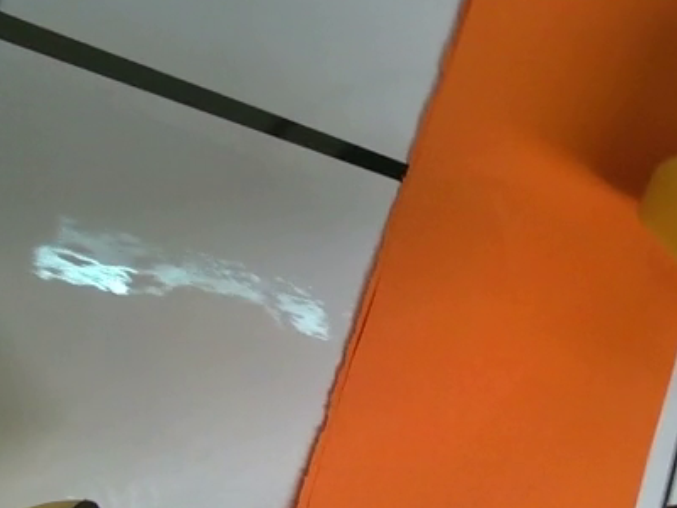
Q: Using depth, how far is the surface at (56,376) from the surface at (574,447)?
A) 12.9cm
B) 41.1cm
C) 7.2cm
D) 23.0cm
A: A
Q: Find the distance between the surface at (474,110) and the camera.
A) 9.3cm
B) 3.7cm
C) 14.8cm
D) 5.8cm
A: C
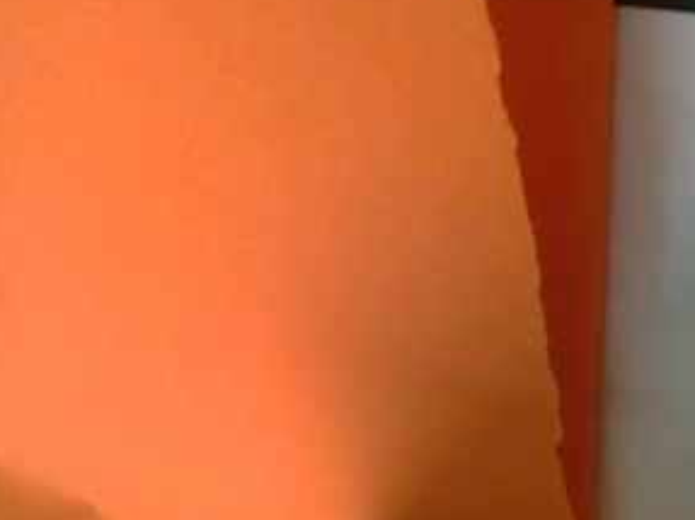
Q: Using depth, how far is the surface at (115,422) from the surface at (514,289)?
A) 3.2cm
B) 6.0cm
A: B
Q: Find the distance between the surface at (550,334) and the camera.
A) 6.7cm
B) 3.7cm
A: A
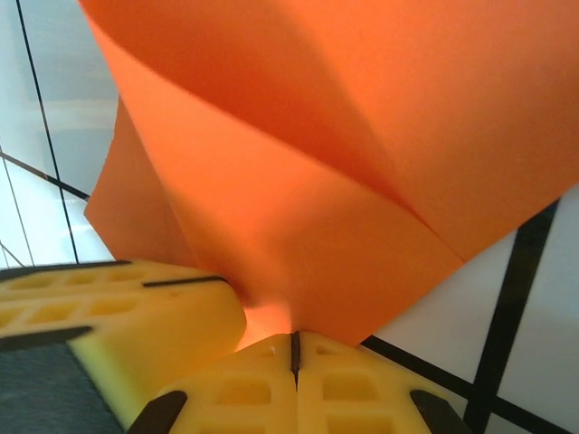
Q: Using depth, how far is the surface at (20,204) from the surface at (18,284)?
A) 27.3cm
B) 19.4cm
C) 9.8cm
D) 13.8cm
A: B
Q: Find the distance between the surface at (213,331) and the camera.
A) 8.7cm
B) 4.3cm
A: A
